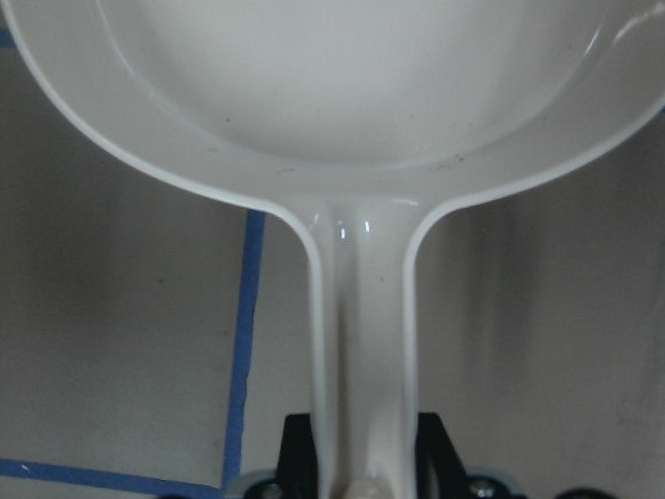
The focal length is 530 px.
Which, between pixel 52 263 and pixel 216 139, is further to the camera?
pixel 52 263

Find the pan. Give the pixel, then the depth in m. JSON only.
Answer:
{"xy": [333, 75], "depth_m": 0.206}

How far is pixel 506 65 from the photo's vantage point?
20.4 cm

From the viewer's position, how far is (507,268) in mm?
282

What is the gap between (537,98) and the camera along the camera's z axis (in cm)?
20.2

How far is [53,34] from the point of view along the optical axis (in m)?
0.163

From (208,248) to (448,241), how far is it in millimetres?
128

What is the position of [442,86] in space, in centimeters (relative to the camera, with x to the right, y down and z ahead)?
(4.3, -6.3, 20.7)

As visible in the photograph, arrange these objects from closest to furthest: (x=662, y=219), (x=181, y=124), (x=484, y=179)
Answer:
(x=484, y=179) < (x=181, y=124) < (x=662, y=219)

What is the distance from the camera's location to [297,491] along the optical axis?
0.114 meters

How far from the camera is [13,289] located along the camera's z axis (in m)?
0.288

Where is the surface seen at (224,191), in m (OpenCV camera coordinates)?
(-0.031, -0.017, 0.151)

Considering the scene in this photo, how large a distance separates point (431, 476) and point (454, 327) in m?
0.161

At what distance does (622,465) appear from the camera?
0.287 m

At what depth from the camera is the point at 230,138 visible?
0.206 m

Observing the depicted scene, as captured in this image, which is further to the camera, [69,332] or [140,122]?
[69,332]

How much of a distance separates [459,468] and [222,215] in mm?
195

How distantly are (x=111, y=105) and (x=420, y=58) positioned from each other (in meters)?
0.114
